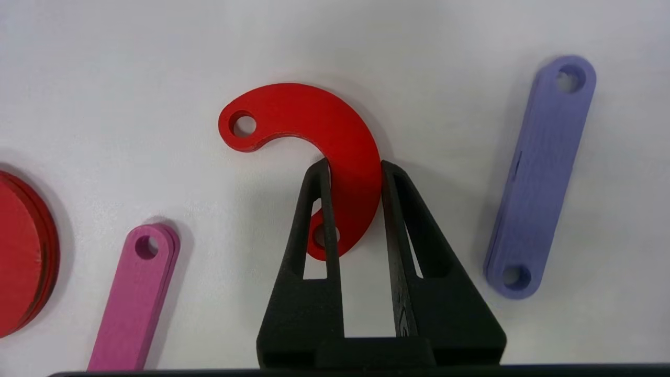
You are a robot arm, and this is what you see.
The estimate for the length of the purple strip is 9 cm.
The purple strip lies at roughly 12 cm from the camera.
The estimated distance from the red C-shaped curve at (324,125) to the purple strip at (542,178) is 8 cm.
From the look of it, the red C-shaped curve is 12 cm from the camera.
